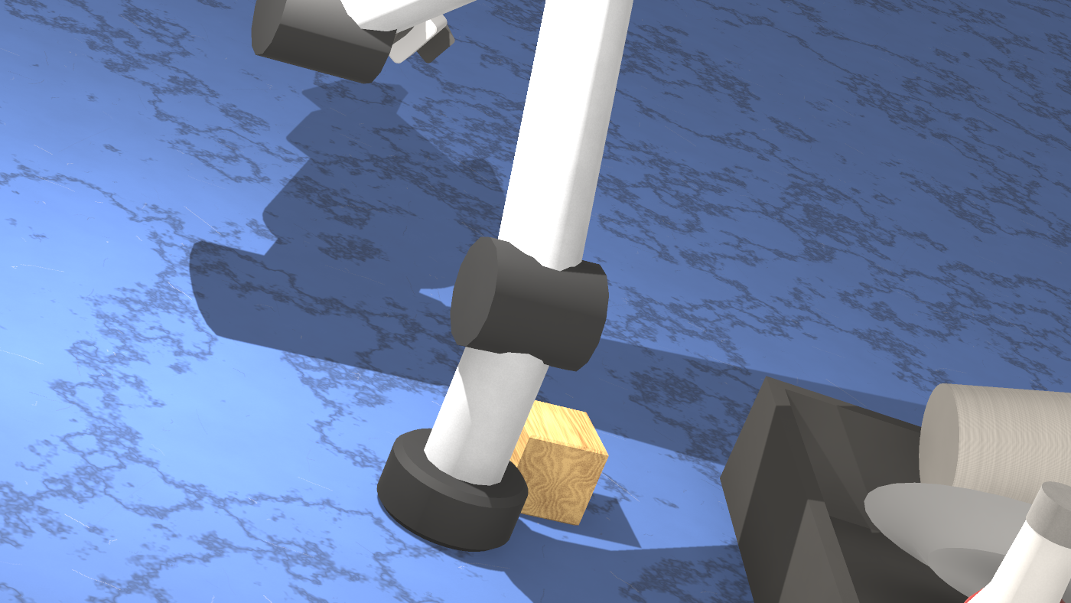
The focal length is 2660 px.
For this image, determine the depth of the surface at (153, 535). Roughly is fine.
134 cm.
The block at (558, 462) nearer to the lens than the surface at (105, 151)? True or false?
True.
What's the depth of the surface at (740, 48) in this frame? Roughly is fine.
267 cm.
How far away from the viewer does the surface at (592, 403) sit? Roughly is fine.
171 cm.
